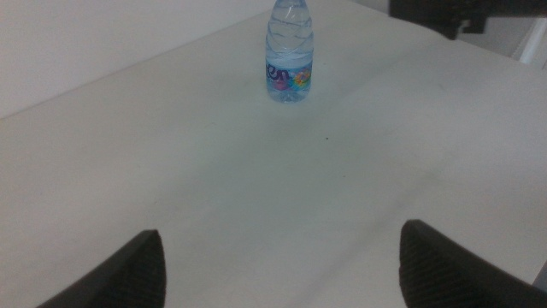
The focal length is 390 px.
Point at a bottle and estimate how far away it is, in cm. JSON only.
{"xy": [290, 53], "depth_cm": 50.2}
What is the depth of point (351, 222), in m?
0.408
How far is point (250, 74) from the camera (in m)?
0.641
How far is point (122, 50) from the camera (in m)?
0.609
